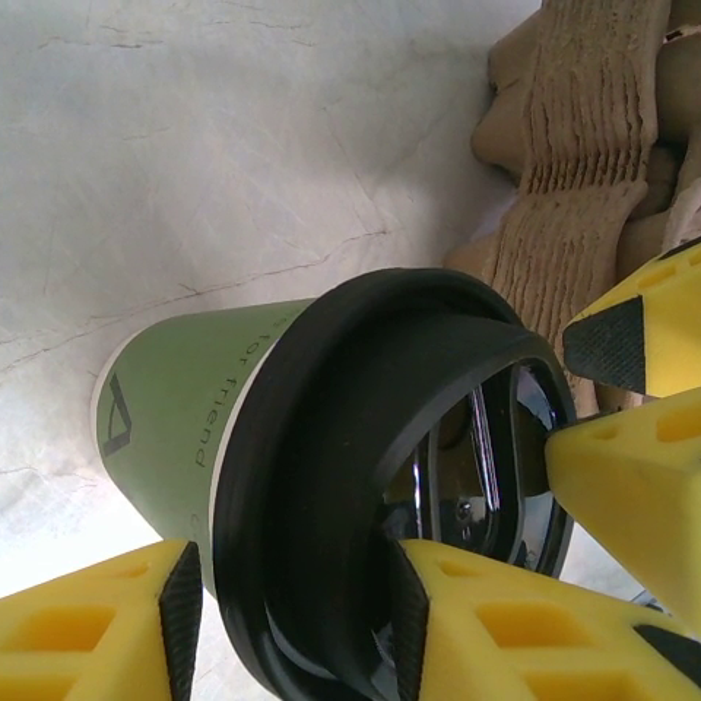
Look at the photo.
> On a mirror-reversed display of this view, which side of the cup located at column 180, row 424 would the carrier located at column 587, row 132 show up on, left or right?
left
> Working right-to-left across the frame, which of the carrier located at column 587, row 132 and the cup located at column 180, row 424 gets handled last, the carrier located at column 587, row 132 or the cup located at column 180, row 424?
the cup
> Suppose a depth-based mist overlay is applied to the picture. Which of the cup located at column 180, row 424 or the carrier located at column 587, row 132 would be hidden more by the mist?
the carrier
> Suppose the carrier located at column 587, row 132 and the cup located at column 180, row 424 traded spots. Would the carrier located at column 587, row 132 then be nearer the camera than the cup located at column 180, row 424?
yes
